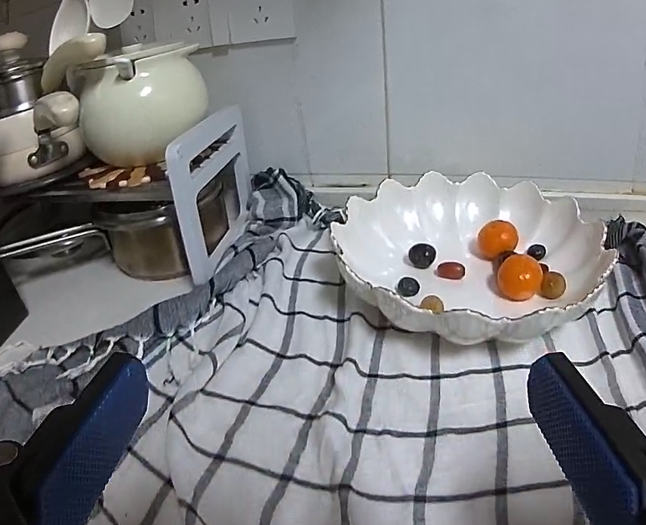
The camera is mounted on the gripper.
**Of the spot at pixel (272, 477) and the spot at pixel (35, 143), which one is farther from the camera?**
the spot at pixel (35, 143)

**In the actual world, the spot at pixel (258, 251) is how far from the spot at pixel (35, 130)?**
31.3 centimetres

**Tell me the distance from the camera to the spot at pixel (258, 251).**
52.7 centimetres

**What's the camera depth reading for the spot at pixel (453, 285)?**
46.3 centimetres

